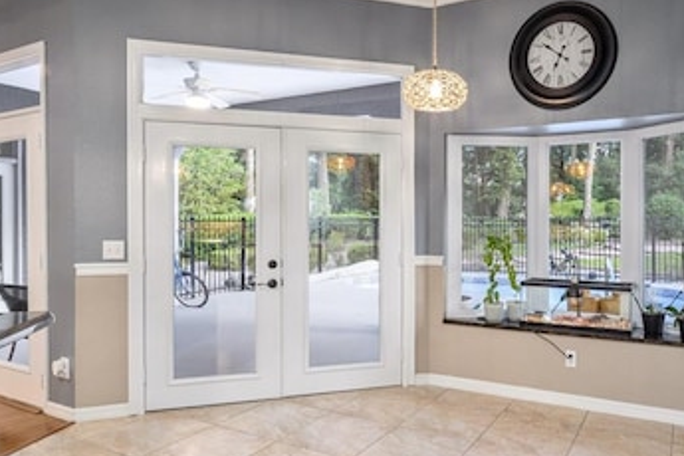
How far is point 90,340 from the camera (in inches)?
153

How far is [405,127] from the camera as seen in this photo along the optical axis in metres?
4.09

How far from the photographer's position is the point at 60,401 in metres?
3.97

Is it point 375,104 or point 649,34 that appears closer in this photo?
point 649,34

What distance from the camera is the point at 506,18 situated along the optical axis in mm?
3785

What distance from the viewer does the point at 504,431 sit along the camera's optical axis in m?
3.22

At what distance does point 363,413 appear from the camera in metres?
3.67

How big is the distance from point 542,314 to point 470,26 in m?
2.25

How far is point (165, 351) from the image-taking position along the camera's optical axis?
3.96 metres

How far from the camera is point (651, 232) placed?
11.3ft

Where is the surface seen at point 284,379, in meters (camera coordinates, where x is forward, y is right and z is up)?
(4.08, -0.38, -1.11)

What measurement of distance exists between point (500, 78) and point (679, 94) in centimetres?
122

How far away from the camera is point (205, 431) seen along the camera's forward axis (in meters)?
3.54

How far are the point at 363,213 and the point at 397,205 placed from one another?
27 centimetres

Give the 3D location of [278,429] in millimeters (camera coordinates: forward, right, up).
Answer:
(3493, -363, -1260)

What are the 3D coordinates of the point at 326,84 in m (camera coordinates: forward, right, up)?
(4.33, -0.09, 1.14)

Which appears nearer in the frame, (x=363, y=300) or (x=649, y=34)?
(x=649, y=34)

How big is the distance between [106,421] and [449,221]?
2706 mm

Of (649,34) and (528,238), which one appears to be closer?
(649,34)

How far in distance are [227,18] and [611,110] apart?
107 inches

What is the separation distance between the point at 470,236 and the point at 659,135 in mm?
1548
